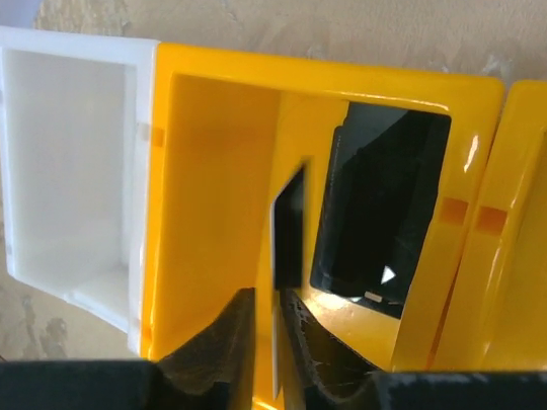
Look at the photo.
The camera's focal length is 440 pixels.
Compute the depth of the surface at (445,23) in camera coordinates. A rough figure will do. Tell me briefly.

182 mm, roughly.

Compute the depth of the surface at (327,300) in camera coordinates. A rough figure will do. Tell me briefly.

232 mm, roughly.

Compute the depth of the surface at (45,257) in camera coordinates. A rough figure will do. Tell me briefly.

266 mm, roughly.

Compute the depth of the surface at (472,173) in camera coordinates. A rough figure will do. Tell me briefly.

115 mm, roughly.

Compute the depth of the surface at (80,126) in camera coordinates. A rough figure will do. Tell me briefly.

258 mm, roughly.

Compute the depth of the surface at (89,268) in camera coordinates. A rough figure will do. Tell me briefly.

293 mm, roughly.

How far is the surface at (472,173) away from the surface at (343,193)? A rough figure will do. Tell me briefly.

Somewhere around 101 mm.

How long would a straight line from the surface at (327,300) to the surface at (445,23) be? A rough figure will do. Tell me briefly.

They're about 140 mm apart.

